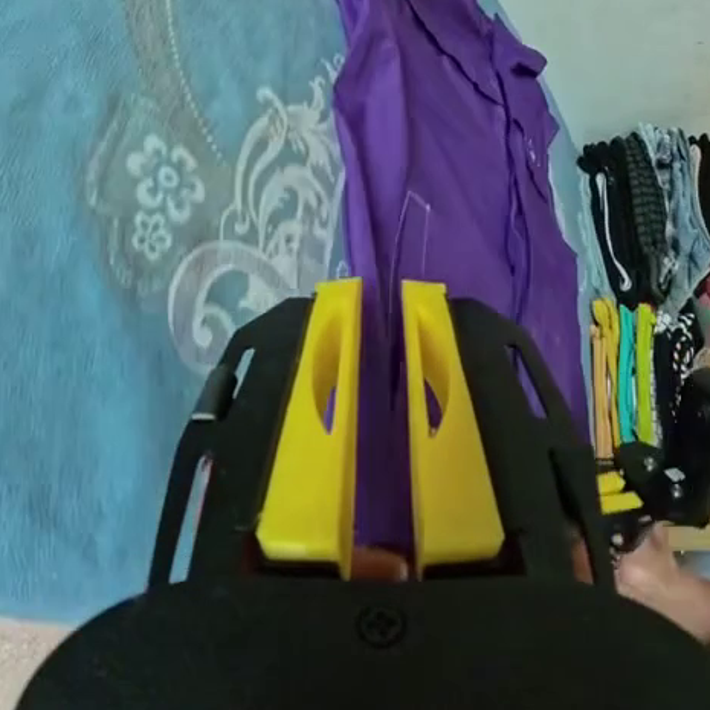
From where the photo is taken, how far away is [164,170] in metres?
0.182

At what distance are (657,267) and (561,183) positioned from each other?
0.347m

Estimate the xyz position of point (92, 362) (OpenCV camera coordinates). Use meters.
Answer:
(-0.104, 0.005, 0.154)

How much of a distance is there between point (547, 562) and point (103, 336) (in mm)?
169

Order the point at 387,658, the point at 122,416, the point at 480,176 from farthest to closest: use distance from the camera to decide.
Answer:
1. the point at 480,176
2. the point at 122,416
3. the point at 387,658

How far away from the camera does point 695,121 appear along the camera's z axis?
0.890 m

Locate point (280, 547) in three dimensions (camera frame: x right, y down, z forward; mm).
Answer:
(-12, 32, 67)

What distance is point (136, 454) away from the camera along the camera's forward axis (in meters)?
0.165

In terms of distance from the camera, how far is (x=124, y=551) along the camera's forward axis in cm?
15.6

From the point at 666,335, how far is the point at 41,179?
991 millimetres

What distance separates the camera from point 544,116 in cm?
69.4

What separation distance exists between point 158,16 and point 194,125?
73 mm

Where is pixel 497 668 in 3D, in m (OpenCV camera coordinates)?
(0.017, 0.041, 0.046)

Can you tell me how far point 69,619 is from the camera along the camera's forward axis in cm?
13.9

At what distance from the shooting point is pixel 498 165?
0.469 m

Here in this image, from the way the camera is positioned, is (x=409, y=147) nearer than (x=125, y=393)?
No

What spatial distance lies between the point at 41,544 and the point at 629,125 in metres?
1.444

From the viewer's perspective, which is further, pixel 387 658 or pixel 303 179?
pixel 303 179

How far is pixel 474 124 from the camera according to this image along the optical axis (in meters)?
0.447

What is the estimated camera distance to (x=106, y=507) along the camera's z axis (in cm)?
15.2

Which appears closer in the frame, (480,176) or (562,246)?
(480,176)

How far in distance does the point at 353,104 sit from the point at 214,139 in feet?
0.442

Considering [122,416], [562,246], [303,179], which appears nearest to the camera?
[122,416]
